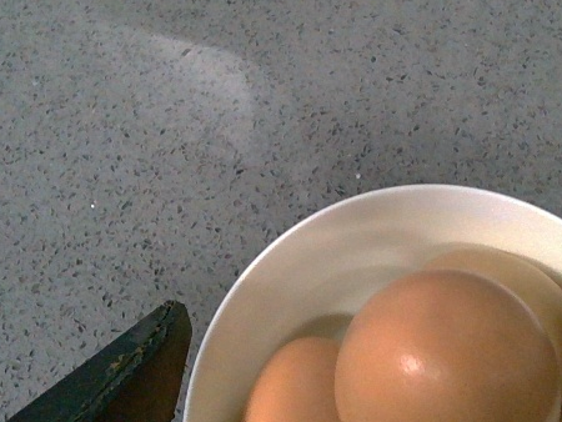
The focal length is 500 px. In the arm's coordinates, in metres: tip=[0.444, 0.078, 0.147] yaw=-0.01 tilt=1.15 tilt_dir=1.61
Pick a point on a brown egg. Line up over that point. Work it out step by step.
Brown egg: pixel (448, 398)
Where the gripper would land: (379, 316)
Error right in the picture: about 0.010 m
Error up in the picture: about -0.019 m
Picture right, in the arm's axes = (cos(yaw), sin(yaw)) = (cos(-0.01), sin(-0.01)) = (1.000, -0.010)
Picture up, in the arm's axes = (-sin(yaw), cos(yaw)) = (0.010, 1.000)
Move = error right * picture right + error up * picture up = 0.010 * (1.000, -0.010) + (-0.019) * (0.010, 1.000) = (0.010, -0.019) m
Goal = tip + move = (0.444, 0.078) + (0.010, -0.019) = (0.454, 0.059) m
Length of the move = sqrt(0.010^2 + (-0.019)^2) = 0.021 m
Lined up already (within 0.02 m)? 0.021 >= 0.02, so no
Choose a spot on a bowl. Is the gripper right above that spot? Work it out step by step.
Bowl: pixel (305, 287)
Where the gripper would land: (379, 316)
Error right in the picture: about -0.022 m
Error up in the picture: about 0.025 m
Picture right, in the arm's axes = (cos(yaw), sin(yaw)) = (cos(-0.01), sin(-0.01)) = (1.000, -0.010)
Picture up, in the arm's axes = (-sin(yaw), cos(yaw)) = (0.010, 1.000)
Move = error right * picture right + error up * picture up = -0.022 * (1.000, -0.010) + 0.025 * (0.010, 1.000) = (-0.022, 0.025) m
Goal = tip + move = (0.444, 0.078) + (-0.022, 0.025) = (0.422, 0.103) m
Length of the move = sqrt((-0.022)^2 + 0.025^2) = 0.033 m
Lined up (within 0.02 m)? 0.033 >= 0.02, so no
